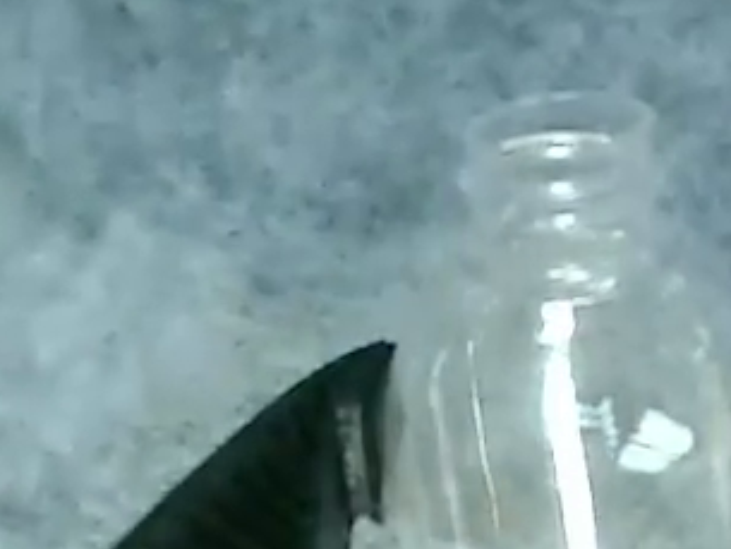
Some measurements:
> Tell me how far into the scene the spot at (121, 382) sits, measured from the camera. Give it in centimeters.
14.5
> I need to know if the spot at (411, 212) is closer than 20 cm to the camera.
yes
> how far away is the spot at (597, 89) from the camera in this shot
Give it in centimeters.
11.1
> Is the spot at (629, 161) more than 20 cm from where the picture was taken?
no
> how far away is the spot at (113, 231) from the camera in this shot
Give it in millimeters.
133
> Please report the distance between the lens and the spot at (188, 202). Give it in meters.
0.129
